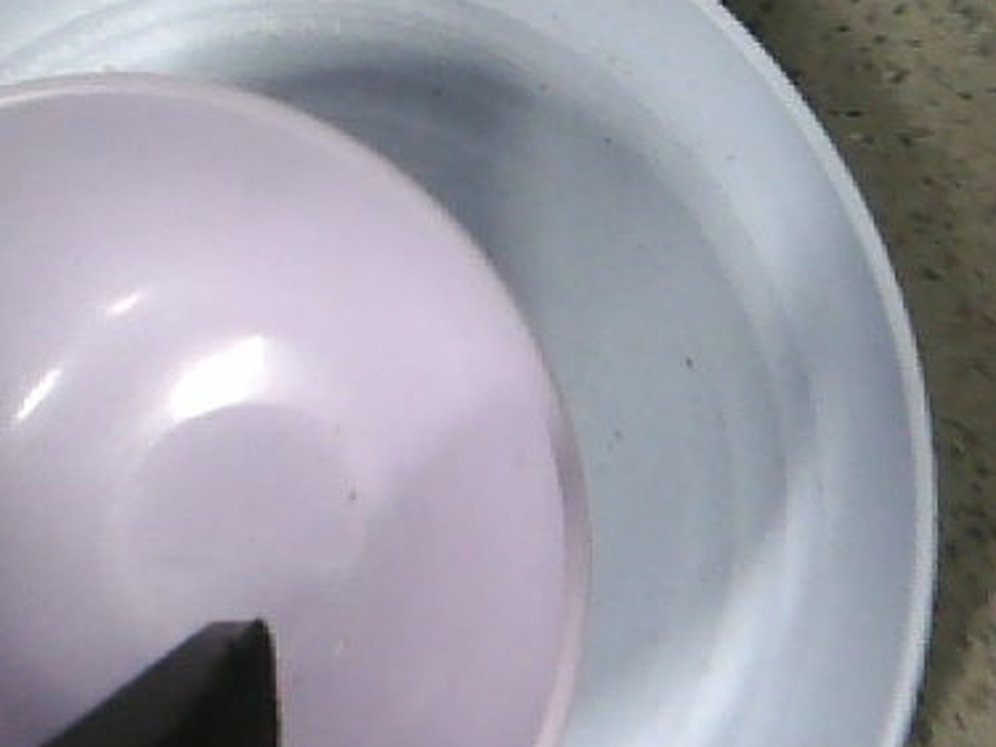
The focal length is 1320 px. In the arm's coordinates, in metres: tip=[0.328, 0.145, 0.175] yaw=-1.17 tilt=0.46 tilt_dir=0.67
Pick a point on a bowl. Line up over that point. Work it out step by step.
Bowl: at (166, 368)
Where the gripper would land: (722, 621)
Offset right in the picture ≈ -0.096 m
Offset up in the picture ≈ 0.040 m
Picture right, in the arm's axes = (cos(yaw), sin(yaw)) = (cos(-1.17), sin(-1.17)) = (0.390, -0.921)
Picture up, in the arm's axes = (-sin(yaw), cos(yaw)) = (0.921, 0.390)
Move = offset right * picture right + offset up * picture up = -0.096 * (0.390, -0.921) + 0.040 * (0.921, 0.390) = (-0.001, 0.104) m
Goal = tip + move = (0.328, 0.145) + (-0.001, 0.104) = (0.327, 0.249) m
Length of the move = sqrt((-0.001)^2 + 0.104^2) = 0.104 m
Lined up already (within 0.02 m)? 0.104 >= 0.02, so no
